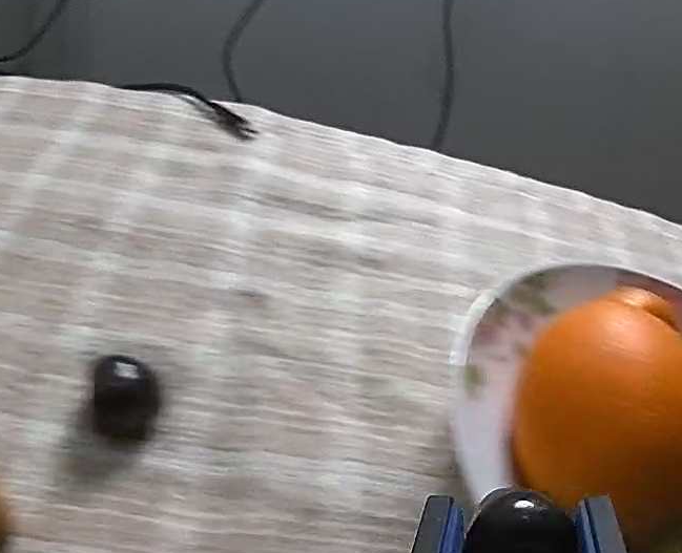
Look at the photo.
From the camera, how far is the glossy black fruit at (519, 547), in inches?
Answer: 4.1
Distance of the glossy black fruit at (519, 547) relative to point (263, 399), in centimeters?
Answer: 12.0
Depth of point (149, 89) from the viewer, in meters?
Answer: 0.337
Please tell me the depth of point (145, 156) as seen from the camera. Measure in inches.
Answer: 11.5
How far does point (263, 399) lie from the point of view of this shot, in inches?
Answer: 8.2
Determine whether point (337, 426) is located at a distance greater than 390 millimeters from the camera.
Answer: No
